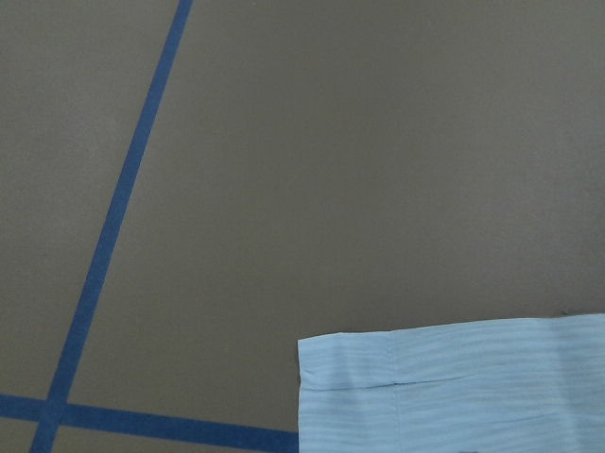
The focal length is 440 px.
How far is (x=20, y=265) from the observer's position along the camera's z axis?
0.24m

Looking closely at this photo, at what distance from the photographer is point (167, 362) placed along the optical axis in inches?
8.81

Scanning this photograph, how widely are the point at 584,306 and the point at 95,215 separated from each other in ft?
0.93

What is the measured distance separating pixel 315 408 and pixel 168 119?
199 mm

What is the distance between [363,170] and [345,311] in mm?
92

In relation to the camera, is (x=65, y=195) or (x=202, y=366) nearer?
(x=202, y=366)

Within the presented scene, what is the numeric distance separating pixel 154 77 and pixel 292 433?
243 mm

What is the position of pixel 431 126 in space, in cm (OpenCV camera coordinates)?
(8.5, -6.8, 29.2)

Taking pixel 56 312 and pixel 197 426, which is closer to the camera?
pixel 197 426

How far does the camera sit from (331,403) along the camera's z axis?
0.22 meters

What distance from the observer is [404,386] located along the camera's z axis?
0.723 ft

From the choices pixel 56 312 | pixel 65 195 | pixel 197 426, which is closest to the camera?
pixel 197 426

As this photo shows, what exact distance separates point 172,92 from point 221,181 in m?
0.08

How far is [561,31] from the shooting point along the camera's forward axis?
334 mm

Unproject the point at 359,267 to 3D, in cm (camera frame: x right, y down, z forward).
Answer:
(3.2, 2.2, 24.8)

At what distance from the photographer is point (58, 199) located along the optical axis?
26.1cm

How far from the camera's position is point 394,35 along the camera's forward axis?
327 mm

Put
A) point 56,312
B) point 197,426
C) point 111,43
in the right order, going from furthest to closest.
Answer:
point 111,43
point 56,312
point 197,426

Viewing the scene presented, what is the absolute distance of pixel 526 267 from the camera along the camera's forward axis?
251 mm

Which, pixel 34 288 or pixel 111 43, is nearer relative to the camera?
pixel 34 288

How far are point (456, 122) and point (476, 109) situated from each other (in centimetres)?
1.9

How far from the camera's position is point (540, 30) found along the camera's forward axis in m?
0.33

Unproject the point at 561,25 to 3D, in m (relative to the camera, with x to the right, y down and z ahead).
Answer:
(0.199, -0.157, 0.336)
